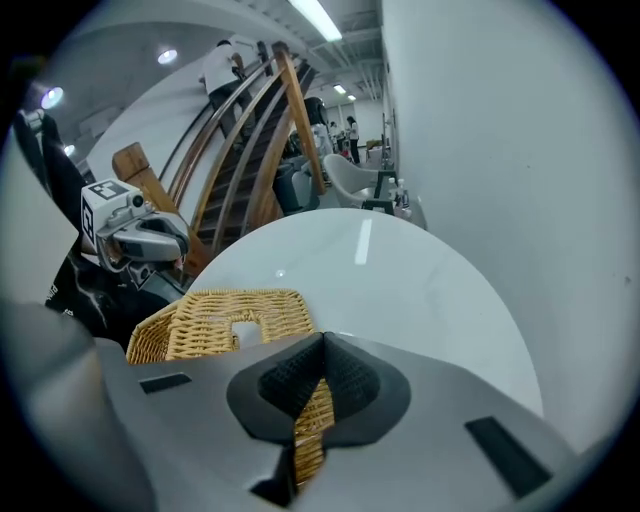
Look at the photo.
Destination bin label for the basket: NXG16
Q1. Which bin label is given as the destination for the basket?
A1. The basket's destination bin label is NXG16.

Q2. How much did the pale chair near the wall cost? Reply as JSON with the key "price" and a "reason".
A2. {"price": null, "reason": "I can't tell what the chair cost from the photo."}

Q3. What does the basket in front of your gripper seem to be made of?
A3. Woven wicker or rattan

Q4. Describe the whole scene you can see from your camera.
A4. Your gripper is over a woven basket beside a round white table, with another gripper-like device off to the left. Behind the table are a staircase with wooden rails, where a person in a white top is standing, and a pale chair. Further back, more people stand in a brightly lit indoor space with white walls.

Q5. how far away is the spot at pixel column 296, row 130 from the camera in this shot
Say it as you would aloud.
A5. One hundred eighty-eight centimetres.

